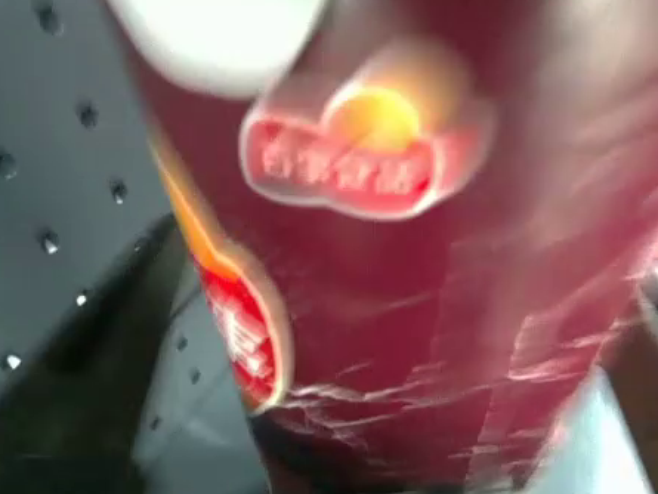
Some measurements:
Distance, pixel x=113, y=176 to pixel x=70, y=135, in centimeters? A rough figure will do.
About 2 centimeters.
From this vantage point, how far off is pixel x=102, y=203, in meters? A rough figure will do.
About 0.15 meters.
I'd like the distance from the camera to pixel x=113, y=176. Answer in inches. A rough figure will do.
About 6 inches.
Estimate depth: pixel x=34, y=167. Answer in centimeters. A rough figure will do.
About 13 centimeters.
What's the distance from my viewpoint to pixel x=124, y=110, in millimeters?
About 148 millimeters.
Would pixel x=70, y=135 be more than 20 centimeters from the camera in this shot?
No.
